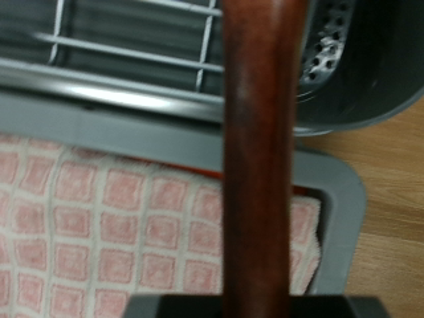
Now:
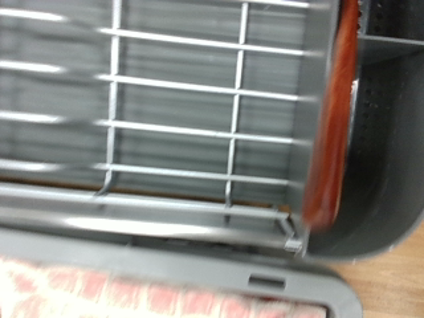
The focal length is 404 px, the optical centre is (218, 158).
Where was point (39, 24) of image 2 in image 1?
out of view
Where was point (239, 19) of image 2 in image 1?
out of view
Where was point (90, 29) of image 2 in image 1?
out of view
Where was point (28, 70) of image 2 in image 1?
out of view
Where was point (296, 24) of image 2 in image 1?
out of view
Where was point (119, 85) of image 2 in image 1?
out of view
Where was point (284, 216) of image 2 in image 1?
hidden
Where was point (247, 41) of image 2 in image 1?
out of view
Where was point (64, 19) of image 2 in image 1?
out of view
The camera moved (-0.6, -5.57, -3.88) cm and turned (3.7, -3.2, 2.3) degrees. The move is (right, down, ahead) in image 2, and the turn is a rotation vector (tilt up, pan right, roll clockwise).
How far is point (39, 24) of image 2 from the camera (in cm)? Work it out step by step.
Match in image 1: out of view, so can't triangulate
Depth by eye ≈ 28.2 cm
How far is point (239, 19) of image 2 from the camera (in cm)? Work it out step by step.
Match in image 1: out of view, so can't triangulate
Depth by eye ≈ 27.8 cm
